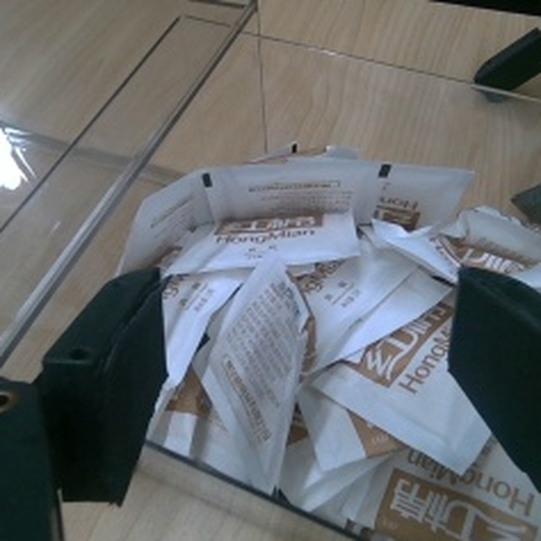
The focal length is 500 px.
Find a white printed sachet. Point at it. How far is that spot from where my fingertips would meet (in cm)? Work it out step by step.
Where the fingertips would meet: pixel (298, 307), depth ≈ 11.4 cm
White printed sachet: pixel (398, 389), depth ≈ 14.8 cm
Ahead = object depth − fingertip depth = 14.8 − 11.4 = 3.4 cm
Right of the fingertips ≈ 3.3 cm
Down from the fingertips ≈ 2.7 cm
Total distance = √(ahead² + right² + down²) = √(3.4² + 3.3² + 2.7²) = 5.5 cm
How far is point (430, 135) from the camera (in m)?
0.185
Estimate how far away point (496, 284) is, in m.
0.091
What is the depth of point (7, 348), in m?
0.111
